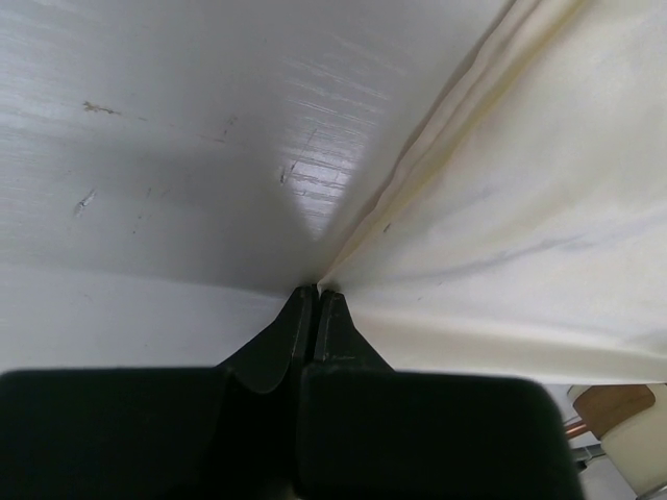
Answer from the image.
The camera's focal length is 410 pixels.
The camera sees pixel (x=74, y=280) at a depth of 11 centimetres.
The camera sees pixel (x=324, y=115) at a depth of 10 centimetres.
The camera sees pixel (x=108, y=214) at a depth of 10 centimetres.
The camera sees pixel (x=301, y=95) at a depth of 10 centimetres.
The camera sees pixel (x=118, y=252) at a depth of 11 centimetres.
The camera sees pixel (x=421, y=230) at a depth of 14 centimetres.
